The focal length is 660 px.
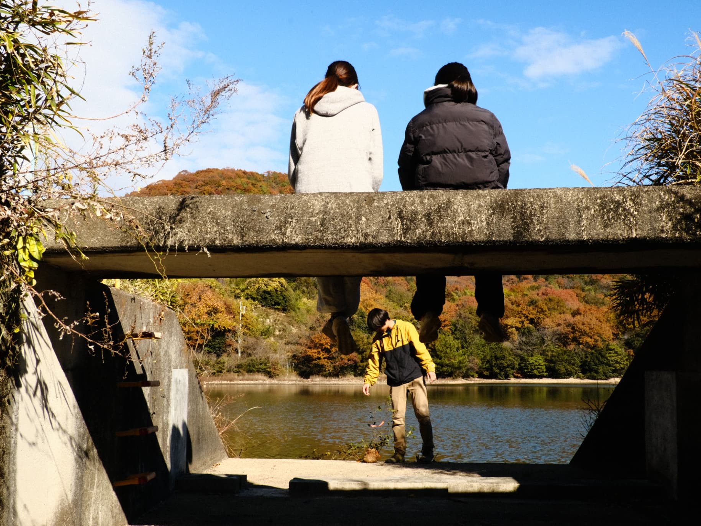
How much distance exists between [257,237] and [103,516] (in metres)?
2.18

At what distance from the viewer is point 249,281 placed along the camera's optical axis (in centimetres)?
2587

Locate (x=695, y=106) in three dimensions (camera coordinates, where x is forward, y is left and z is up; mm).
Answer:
(4273, -2260, 1024)

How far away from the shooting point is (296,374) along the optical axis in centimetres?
2047

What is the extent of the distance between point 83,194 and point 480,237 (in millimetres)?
1702

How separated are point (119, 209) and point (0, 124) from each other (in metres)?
0.57

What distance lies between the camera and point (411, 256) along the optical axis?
10.4ft

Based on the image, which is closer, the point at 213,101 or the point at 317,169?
the point at 213,101

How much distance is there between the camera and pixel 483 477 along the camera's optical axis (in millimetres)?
5469

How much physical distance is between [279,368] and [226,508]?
50.9 ft

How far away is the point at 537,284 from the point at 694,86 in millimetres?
20947

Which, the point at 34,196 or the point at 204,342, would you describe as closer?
the point at 34,196

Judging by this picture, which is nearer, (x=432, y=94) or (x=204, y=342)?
(x=432, y=94)

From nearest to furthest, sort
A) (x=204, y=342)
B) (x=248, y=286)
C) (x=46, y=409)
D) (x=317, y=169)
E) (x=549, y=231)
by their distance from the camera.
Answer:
1. (x=549, y=231)
2. (x=46, y=409)
3. (x=317, y=169)
4. (x=204, y=342)
5. (x=248, y=286)

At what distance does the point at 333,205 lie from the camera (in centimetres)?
285

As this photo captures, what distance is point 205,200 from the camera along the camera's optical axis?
2889mm

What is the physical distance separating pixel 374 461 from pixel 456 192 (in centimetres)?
528

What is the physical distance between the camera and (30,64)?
264cm

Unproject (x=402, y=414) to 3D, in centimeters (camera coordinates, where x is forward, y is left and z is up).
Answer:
(672, -53, -155)

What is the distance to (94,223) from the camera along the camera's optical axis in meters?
2.95

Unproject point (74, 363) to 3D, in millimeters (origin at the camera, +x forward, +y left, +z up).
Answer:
(3623, 1512, -551)

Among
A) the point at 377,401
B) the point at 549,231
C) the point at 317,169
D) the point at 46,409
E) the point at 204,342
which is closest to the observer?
the point at 549,231

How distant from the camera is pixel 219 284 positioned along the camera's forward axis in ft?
78.6
